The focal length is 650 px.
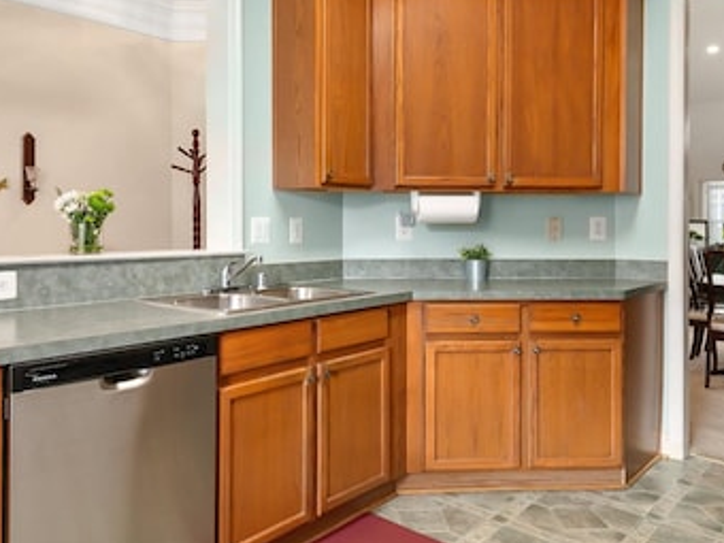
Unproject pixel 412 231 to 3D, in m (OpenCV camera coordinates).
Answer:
(0.26, -0.22, 3.40)

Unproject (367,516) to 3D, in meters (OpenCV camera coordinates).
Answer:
(0.01, 0.98, 2.68)

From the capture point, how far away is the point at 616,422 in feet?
9.68

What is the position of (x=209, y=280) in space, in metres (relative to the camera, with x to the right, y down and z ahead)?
(-0.63, 0.03, 2.65)

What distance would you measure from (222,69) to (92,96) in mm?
1824

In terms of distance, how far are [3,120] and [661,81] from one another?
12.1 feet

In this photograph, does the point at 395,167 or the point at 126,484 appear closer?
the point at 126,484

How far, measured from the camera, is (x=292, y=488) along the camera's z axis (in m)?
2.32

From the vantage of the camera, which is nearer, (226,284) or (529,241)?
(226,284)

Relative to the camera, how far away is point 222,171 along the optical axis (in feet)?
9.19

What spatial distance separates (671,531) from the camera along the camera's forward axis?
262 centimetres

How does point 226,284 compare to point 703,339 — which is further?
point 703,339

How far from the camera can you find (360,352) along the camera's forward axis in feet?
8.48

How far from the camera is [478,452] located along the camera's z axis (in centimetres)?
290

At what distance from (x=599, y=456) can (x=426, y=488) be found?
77cm

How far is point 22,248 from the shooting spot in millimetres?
3876

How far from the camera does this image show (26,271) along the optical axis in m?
2.08

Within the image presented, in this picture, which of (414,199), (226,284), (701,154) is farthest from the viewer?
(701,154)

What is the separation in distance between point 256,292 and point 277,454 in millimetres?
694

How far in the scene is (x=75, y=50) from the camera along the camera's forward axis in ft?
13.2

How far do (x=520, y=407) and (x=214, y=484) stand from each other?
1.44 m

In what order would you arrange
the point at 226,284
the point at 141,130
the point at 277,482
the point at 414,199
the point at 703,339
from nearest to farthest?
the point at 277,482
the point at 226,284
the point at 414,199
the point at 141,130
the point at 703,339

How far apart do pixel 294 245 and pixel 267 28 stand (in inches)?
39.6
